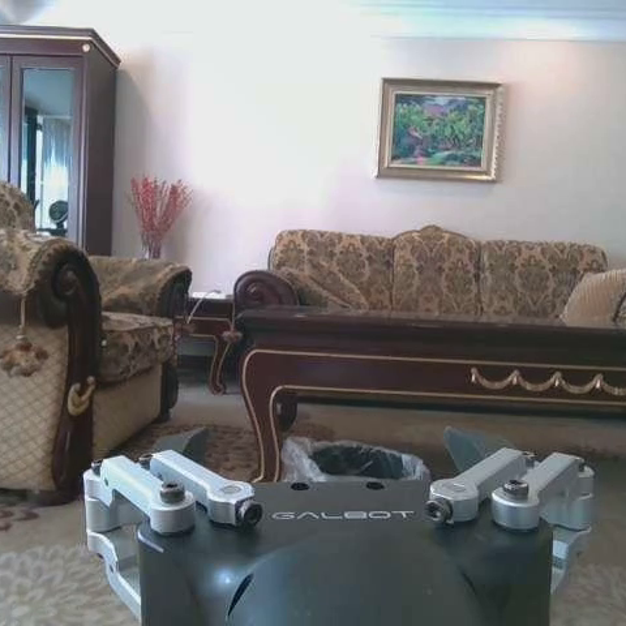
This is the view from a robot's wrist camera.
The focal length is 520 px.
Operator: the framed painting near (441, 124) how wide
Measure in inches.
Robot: I'd put it at 30.2 in.
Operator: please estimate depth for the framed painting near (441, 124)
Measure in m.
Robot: 3.337 m, roughly.
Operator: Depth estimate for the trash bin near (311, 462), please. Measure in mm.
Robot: It's 887 mm away.
